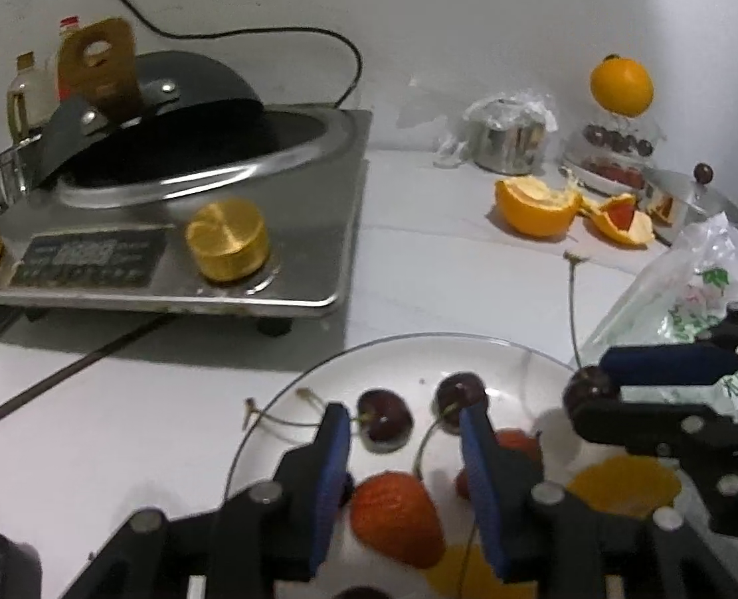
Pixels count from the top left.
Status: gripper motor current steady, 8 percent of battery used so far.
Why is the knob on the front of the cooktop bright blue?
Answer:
It's gold, not blue.
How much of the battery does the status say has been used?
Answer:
8 percent
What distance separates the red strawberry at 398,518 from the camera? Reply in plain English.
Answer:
Its depth is about 12.5 centimetres.
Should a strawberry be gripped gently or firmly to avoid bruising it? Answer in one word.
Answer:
Gently
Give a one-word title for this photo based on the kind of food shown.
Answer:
Fruit
